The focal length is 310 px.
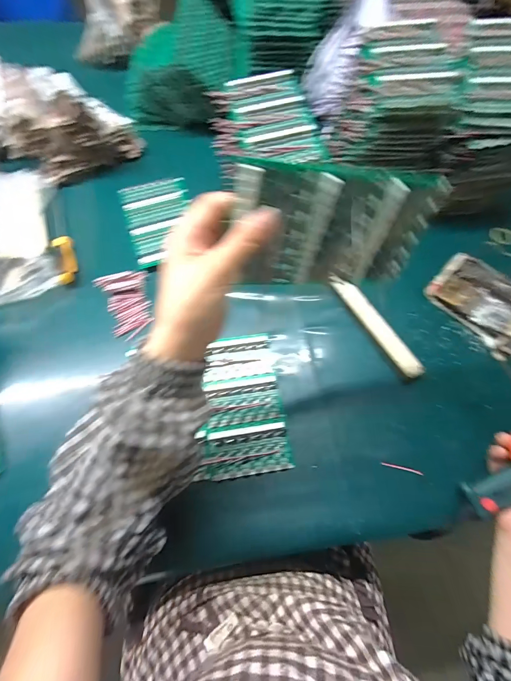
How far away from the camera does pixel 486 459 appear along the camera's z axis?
37.9 cm

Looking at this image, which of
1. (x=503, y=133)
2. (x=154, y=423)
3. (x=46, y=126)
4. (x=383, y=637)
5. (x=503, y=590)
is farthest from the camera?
(x=46, y=126)

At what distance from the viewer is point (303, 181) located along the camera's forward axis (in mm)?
231

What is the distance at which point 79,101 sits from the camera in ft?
1.654

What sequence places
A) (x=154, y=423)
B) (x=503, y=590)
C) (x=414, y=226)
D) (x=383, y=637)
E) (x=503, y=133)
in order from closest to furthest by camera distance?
(x=154, y=423), (x=414, y=226), (x=503, y=590), (x=383, y=637), (x=503, y=133)

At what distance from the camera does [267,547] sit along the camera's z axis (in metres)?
0.387

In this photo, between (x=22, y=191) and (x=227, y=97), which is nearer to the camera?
(x=227, y=97)

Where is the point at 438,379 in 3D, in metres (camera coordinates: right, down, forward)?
(0.261, 0.056, 0.441)

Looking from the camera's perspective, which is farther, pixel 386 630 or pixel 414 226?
pixel 386 630

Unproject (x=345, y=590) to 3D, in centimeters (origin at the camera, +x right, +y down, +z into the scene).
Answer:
(11.3, 31.2, 38.6)

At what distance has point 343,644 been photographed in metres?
0.267

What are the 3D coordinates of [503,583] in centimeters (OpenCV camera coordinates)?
(26.6, 26.1, 33.3)

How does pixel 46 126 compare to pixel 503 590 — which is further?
pixel 46 126

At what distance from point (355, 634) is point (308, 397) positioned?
0.776ft

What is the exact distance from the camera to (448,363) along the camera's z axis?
0.451 metres

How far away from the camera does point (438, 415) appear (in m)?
0.420

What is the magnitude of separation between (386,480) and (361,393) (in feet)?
0.374

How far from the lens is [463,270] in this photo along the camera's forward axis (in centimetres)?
49.6

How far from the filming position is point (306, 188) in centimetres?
23.5

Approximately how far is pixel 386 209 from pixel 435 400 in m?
0.290

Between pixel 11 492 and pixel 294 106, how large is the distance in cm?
66.1

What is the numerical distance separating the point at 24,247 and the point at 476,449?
77.7 cm

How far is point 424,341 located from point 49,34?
5.183 feet
